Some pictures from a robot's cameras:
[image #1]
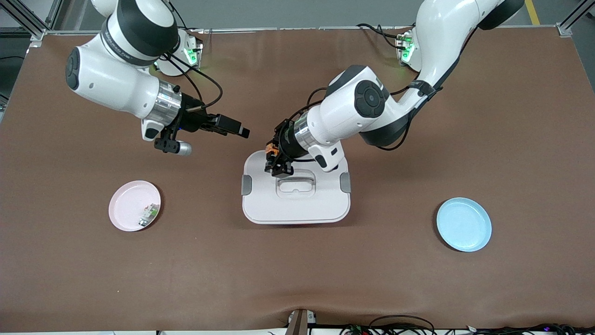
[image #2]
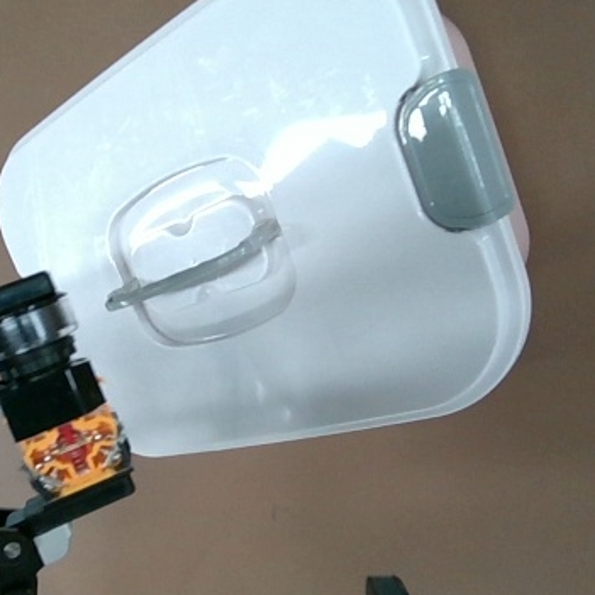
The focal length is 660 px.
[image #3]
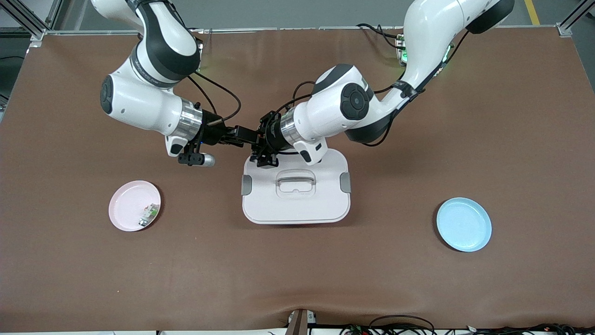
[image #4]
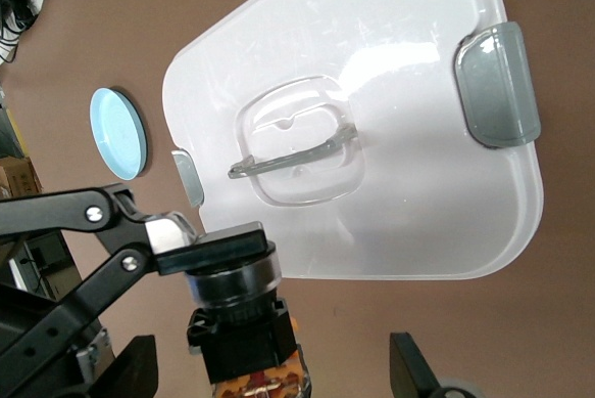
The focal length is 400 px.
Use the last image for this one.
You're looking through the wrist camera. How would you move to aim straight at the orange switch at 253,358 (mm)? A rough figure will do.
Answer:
left by 9; down by 12
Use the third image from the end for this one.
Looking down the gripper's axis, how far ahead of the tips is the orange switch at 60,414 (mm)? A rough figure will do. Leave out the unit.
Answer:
59
